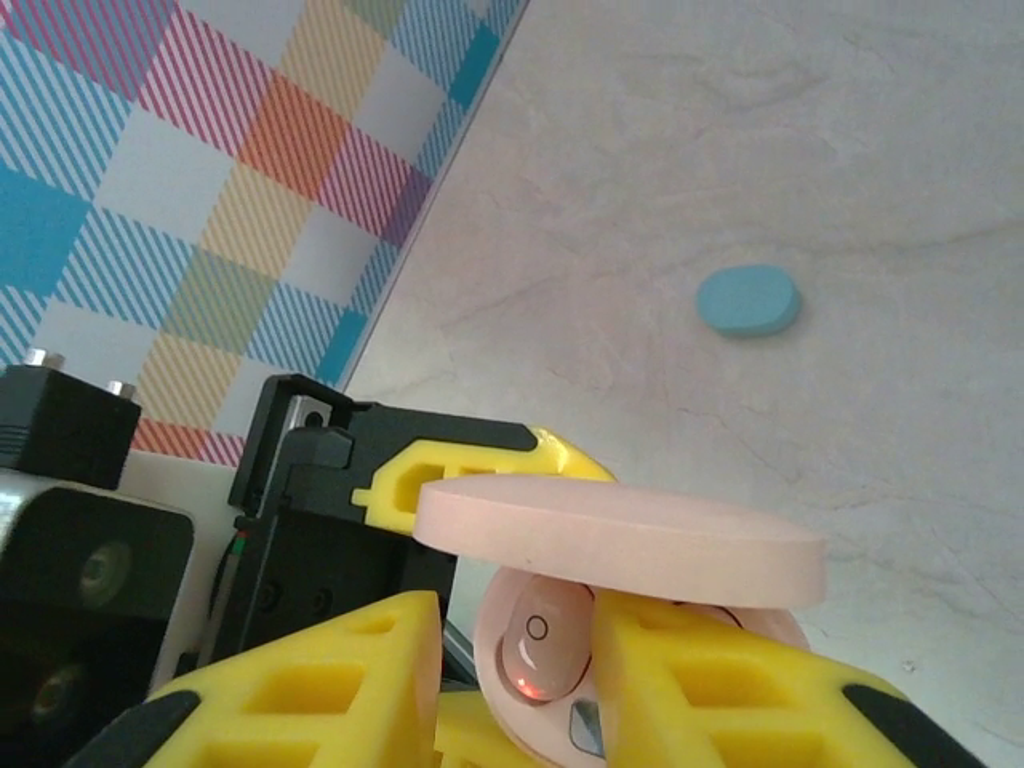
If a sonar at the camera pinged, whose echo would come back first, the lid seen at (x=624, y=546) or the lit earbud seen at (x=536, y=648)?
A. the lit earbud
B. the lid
B

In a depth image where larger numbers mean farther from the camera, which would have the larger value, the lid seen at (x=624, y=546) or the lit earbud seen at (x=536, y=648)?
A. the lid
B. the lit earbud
B

